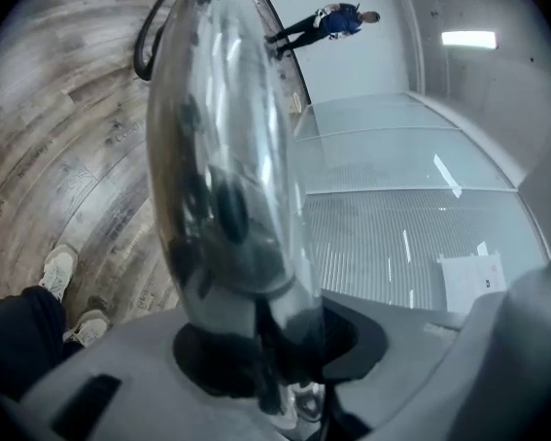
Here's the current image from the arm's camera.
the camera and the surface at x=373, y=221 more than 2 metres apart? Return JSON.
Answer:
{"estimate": false}
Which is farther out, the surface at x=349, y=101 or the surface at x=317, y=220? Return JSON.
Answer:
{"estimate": "surface at x=349, y=101"}
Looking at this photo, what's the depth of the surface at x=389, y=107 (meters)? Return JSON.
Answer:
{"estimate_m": 1.73}
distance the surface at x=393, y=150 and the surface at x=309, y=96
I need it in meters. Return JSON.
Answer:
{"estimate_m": 3.05}
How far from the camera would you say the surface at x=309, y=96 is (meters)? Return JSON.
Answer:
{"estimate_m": 2.97}
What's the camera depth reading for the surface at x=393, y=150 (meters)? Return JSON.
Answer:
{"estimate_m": 1.11}
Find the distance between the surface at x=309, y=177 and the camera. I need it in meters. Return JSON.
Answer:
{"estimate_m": 1.31}
